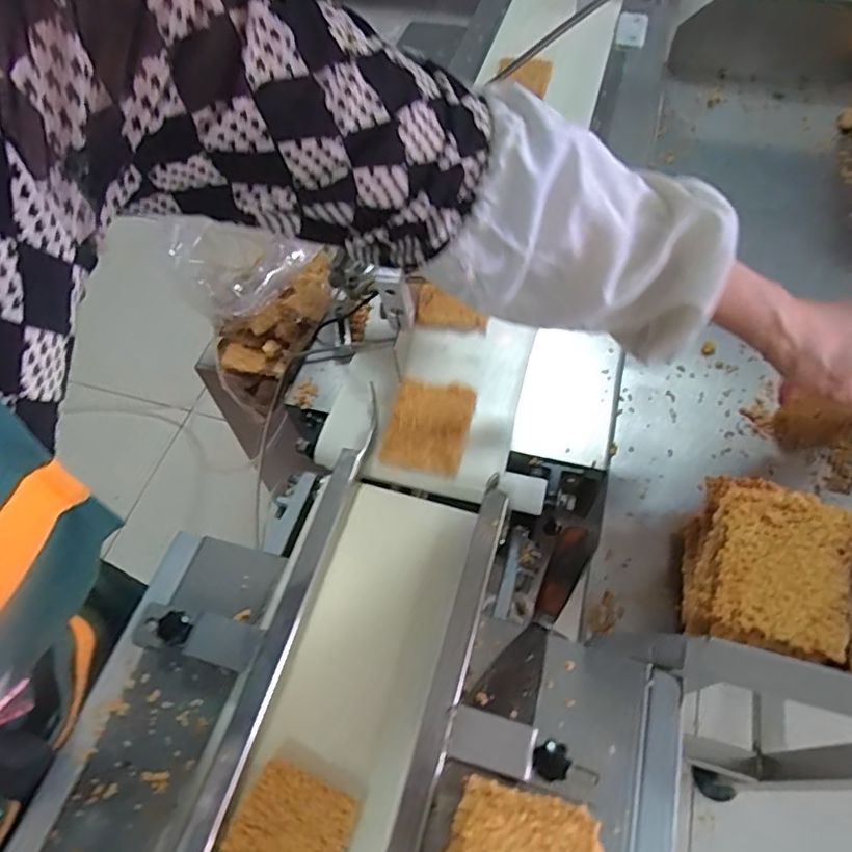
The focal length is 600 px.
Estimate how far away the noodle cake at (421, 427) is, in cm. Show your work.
Edges: (453, 382), (431, 474)
Real size ≈ 8.3 cm
Size in the image = √((453 - 431)² + (474 - 382)²) = 95 px
Distance from the camera = focal length × real size / size in the image = 600 × 8.3 / 95 = 52.4 cm
